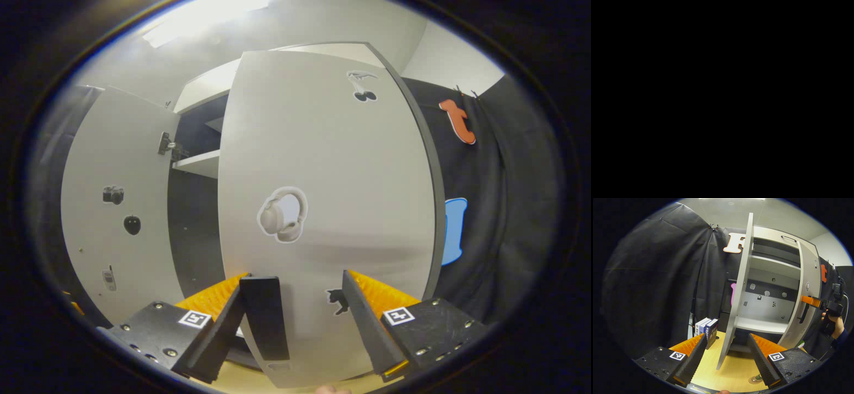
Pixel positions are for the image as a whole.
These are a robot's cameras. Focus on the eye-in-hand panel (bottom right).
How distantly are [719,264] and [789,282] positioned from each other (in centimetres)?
64.4

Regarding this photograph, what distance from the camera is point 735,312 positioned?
194 millimetres

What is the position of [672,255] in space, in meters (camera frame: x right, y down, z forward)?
(-0.318, -0.284, 0.413)

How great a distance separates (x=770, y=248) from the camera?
1.547ft

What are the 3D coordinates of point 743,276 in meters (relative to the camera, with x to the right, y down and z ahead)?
(0.044, -0.049, 0.183)

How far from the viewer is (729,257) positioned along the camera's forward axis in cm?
71.8

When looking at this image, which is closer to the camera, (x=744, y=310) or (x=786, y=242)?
(x=786, y=242)

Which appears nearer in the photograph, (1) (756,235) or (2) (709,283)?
(1) (756,235)

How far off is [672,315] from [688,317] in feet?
0.51

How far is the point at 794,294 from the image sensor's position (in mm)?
561

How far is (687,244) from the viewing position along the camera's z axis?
479 mm

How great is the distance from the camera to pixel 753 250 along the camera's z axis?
1.978 feet

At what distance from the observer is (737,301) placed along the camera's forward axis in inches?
7.53

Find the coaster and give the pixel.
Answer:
[755, 381]

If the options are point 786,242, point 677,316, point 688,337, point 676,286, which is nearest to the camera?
point 786,242

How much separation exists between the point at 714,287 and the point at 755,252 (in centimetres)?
51.9

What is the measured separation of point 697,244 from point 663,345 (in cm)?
104.2

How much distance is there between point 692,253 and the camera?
1.851 feet
